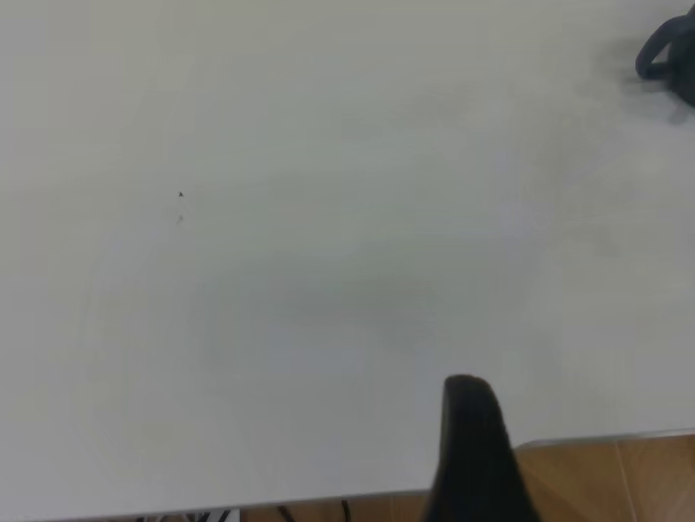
### I'd like to know the distance between point (x=469, y=252) and point (x=43, y=375). Measure in centimeters. Answer in JSON.
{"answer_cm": 31.4}

### Tell me how far into the scene the cup sits, measured from the camera. Measure in centimeters. Answer in JSON.
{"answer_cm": 55.7}

